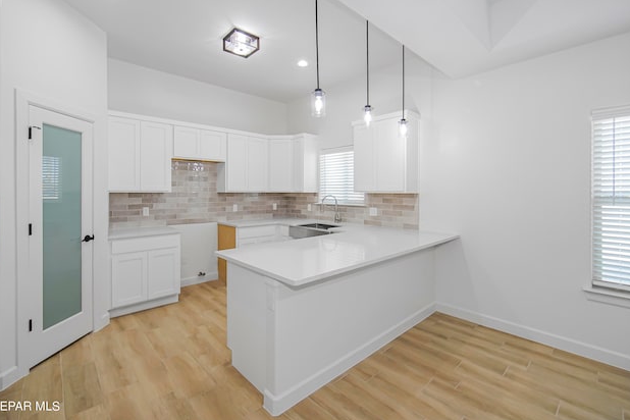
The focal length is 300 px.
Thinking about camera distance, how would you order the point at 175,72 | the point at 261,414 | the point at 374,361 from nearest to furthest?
the point at 261,414 < the point at 374,361 < the point at 175,72

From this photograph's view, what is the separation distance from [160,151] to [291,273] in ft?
9.50

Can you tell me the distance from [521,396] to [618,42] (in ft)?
9.18

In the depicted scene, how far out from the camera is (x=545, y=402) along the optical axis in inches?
79.5

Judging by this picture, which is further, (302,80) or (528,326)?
(302,80)

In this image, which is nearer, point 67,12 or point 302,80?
point 67,12

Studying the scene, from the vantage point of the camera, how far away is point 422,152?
356 centimetres

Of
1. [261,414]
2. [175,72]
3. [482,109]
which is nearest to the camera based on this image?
[261,414]

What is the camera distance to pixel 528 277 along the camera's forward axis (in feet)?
9.40

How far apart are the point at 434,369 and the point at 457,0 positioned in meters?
2.75

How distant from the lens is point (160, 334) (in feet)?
9.63

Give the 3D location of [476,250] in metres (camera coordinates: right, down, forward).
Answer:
(1.73, 0.43, 3.20)

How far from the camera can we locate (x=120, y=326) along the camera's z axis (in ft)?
10.2

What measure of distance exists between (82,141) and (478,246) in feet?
13.5

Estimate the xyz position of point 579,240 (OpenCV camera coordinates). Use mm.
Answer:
(2287, 259, 2582)

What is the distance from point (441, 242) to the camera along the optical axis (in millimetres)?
3006

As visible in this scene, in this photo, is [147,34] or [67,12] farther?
[147,34]

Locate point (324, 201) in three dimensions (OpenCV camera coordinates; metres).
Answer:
(0.16, -0.14, 4.89)

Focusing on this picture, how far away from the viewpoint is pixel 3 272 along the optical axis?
2121 mm

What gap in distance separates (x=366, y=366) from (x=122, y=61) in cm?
447

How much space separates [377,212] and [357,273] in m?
1.79

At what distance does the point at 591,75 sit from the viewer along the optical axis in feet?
8.11

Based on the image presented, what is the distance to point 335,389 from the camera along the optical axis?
2.13m
